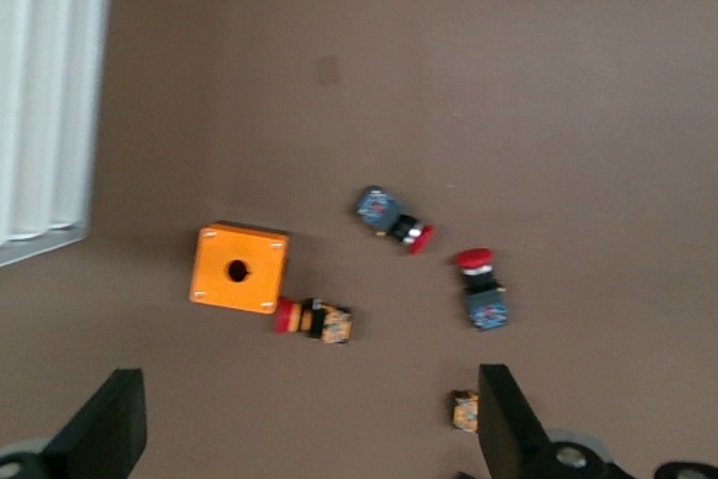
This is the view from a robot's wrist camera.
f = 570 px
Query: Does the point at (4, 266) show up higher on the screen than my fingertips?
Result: Yes.
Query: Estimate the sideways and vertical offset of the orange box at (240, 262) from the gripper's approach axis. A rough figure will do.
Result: 10 centimeters to the left, then 6 centimeters down.
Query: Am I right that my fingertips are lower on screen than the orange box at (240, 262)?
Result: Yes.
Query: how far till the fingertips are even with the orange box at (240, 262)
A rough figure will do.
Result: 37 centimeters.
